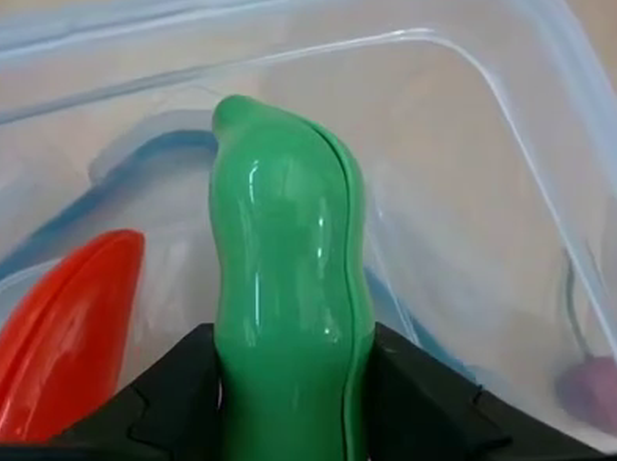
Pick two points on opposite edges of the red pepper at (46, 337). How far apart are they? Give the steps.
Actual span ≈ 2.7 cm
Edges: (7, 320), (120, 371)
Span in the image = √((120 − 7)² + (371 − 320)²) = 124 px
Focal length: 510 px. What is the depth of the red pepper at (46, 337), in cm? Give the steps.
Distance from the camera = focal length × actual span / span in the image = 510 × 2.7 / 124 = 11.1 cm
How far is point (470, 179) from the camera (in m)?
0.181
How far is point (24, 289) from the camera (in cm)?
14.0
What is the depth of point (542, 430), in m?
0.063
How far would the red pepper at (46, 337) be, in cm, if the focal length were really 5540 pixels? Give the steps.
Distance from the camera = focal length × actual span / span in the image = 5540 × 2.7 / 124 = 120.6 cm
